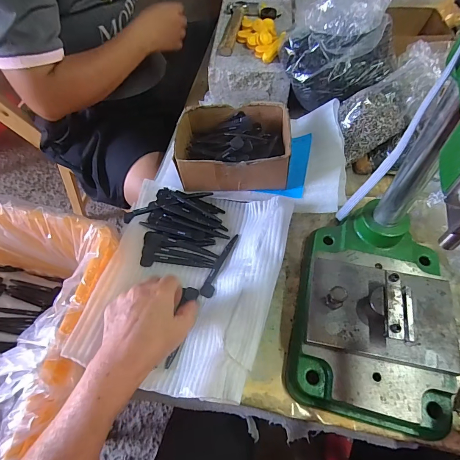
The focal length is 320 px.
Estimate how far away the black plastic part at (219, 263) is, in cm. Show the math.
Endpoints: (236, 234), (204, 297)
True span ≈ 9.5 cm
Span in the image = √((236 - 204)² + (297 - 234)²) = 71 px
Distance = focal length × true span / span in the image = 320 × 9.5 / 71 = 42.8 cm
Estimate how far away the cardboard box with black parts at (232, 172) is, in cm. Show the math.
Endpoints: (173, 146), (291, 146)
True span ≈ 17.8 cm
Span in the image = 291 - 173 = 118 px
Distance = focal length × true span / span in the image = 320 × 17.8 / 118 = 48.3 cm
